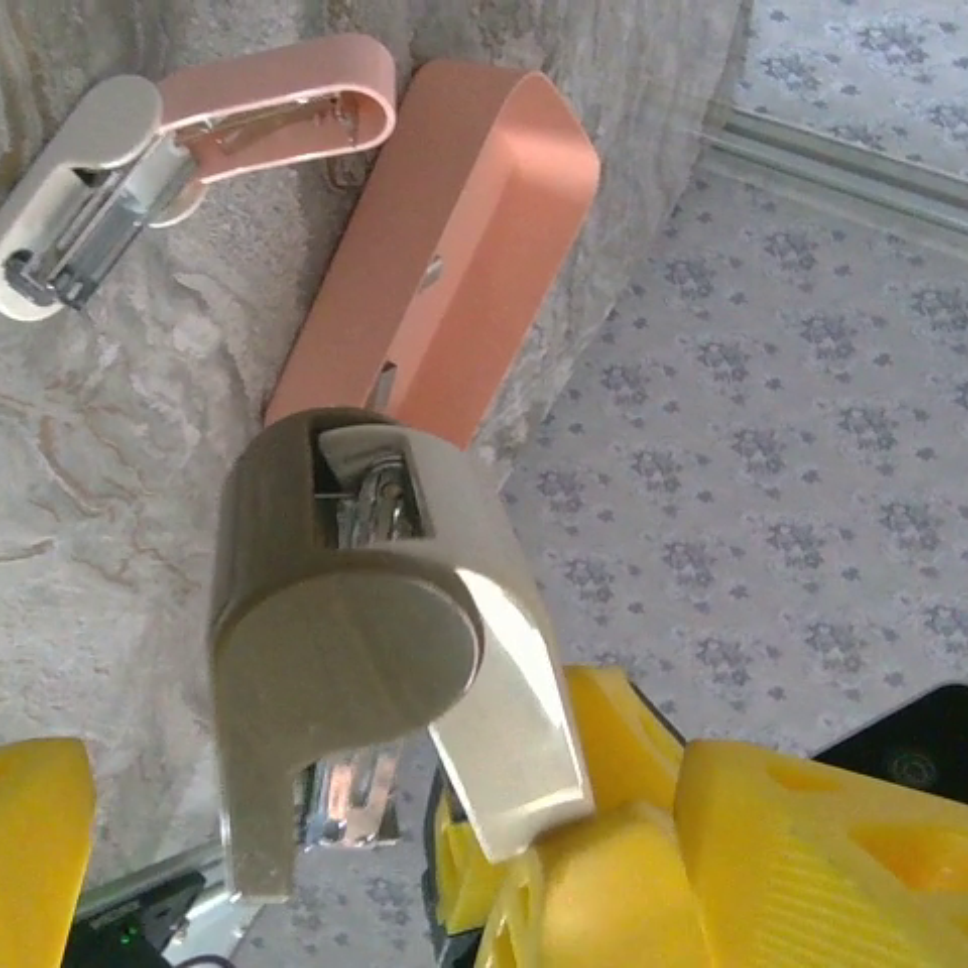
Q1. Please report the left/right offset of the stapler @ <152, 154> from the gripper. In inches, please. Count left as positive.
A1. 2.3

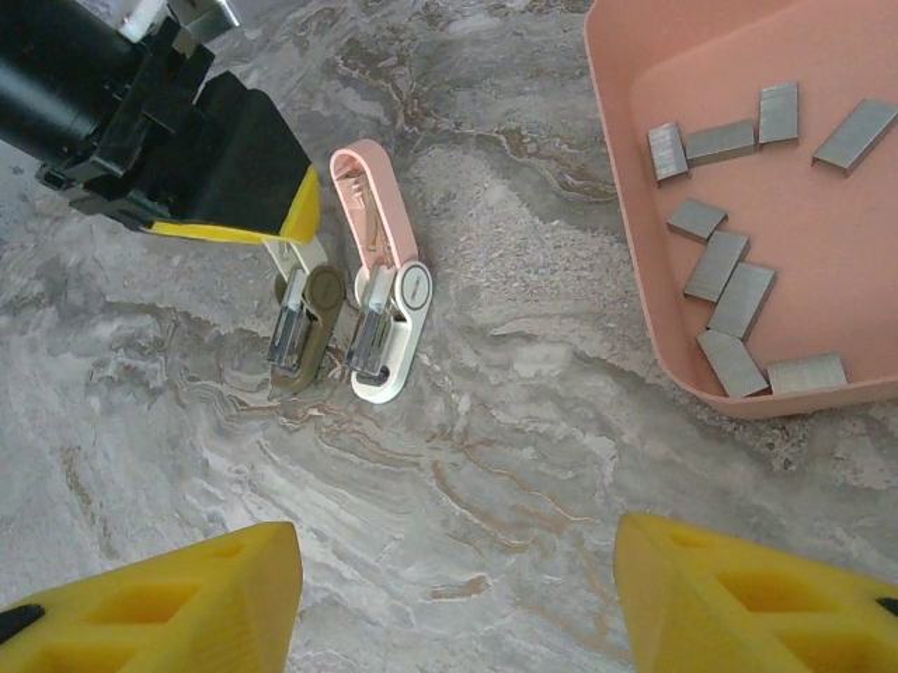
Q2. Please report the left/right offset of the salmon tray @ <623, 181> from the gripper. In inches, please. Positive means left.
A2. -2.3

